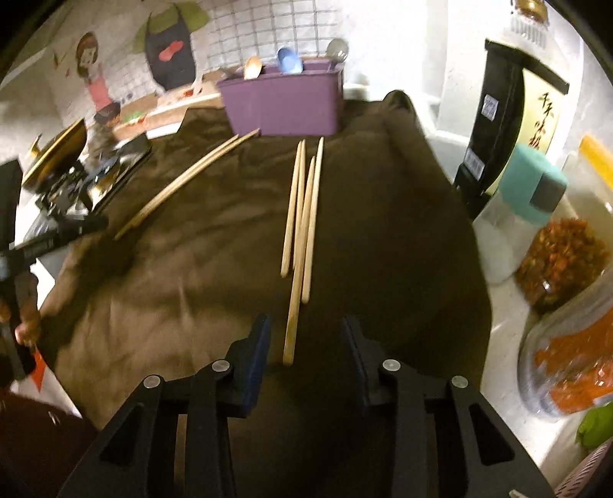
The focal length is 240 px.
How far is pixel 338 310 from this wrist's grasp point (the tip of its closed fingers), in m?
0.04

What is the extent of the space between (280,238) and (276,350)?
9.8cm

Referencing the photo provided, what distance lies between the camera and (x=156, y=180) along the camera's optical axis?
0.30 m

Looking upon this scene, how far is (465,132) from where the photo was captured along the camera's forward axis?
20.7cm

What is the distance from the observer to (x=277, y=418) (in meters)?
0.12

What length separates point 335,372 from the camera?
0.441ft

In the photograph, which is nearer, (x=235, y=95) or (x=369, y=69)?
(x=235, y=95)

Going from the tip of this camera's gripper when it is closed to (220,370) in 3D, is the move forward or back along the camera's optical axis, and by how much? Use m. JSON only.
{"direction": "back", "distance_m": 0.060}

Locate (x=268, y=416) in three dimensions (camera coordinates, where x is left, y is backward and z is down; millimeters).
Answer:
(23, -122, 97)

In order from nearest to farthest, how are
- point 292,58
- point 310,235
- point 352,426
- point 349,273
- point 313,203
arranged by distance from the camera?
point 352,426, point 349,273, point 310,235, point 313,203, point 292,58

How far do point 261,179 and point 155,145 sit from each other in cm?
34.8

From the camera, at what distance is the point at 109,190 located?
319 mm

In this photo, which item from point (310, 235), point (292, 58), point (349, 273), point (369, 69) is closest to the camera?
point (349, 273)

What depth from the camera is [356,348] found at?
8.5 cm

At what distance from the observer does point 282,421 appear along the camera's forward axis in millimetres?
120

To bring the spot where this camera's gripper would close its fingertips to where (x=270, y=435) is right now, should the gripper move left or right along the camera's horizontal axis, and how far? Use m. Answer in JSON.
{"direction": "left", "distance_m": 0.022}

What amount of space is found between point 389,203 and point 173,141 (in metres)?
0.39

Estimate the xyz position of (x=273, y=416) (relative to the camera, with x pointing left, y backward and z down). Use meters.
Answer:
(0.020, -0.122, 0.096)

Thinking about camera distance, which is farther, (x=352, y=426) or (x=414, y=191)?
(x=414, y=191)

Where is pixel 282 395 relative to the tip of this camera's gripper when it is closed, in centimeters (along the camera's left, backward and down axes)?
(1.6, -0.1, 4.8)

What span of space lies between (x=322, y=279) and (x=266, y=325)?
0.08 m

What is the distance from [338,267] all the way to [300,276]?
0.03m

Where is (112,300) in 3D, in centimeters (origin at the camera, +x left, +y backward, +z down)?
(20.0, -18.1, 4.2)

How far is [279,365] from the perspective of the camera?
0.464 ft

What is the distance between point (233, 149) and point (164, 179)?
0.12m

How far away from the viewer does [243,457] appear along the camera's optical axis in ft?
0.34

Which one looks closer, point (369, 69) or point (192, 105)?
point (369, 69)
